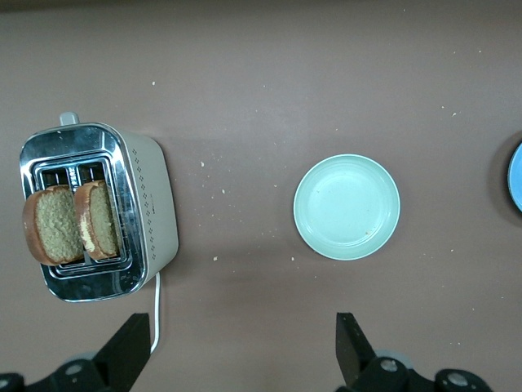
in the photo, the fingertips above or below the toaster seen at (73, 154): Below.
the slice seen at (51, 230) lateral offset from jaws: 27 centimetres to the left.
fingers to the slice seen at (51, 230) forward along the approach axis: 24 centimetres.
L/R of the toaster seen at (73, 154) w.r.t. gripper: Left.
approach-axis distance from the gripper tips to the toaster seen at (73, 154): 27 centimetres.
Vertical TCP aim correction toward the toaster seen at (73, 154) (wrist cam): Up.
